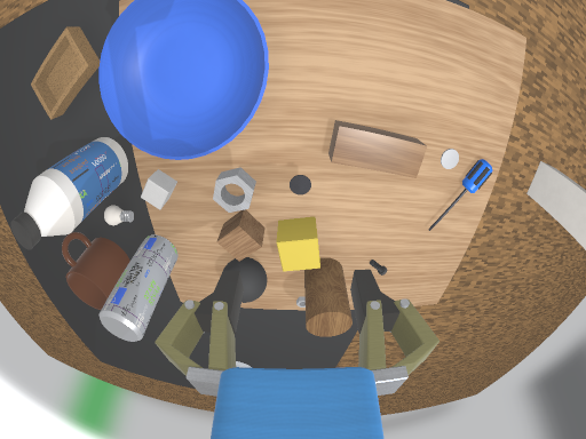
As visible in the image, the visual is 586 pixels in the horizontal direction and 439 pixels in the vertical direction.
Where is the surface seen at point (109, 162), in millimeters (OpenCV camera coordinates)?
(-191, -59, 220)

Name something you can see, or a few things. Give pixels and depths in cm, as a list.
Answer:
- cylinder (326, 300): 26.9 cm
- ball (250, 278): 28.5 cm
- cube (242, 234): 26.3 cm
- coin (450, 158): 24.5 cm
- nut (229, 198): 26.9 cm
- block (298, 244): 26.0 cm

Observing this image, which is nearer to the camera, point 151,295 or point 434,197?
point 151,295

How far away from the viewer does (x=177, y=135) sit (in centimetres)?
22.2

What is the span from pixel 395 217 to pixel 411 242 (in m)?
0.05

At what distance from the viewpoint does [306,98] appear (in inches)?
8.67

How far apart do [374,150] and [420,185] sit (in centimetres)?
8.7

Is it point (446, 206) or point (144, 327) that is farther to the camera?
point (446, 206)

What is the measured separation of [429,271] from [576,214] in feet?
4.07

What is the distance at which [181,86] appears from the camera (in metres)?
0.21

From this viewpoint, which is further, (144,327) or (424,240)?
(424,240)

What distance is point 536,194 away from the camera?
101.2 centimetres

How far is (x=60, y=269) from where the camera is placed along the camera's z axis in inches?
14.43

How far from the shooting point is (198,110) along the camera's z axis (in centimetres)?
22.1

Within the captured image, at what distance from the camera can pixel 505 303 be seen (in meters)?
1.69

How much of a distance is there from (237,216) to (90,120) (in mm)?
213

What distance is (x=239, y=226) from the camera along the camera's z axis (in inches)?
10.15

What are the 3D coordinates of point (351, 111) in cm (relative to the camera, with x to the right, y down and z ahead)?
(5.5, -10.1, 22.6)
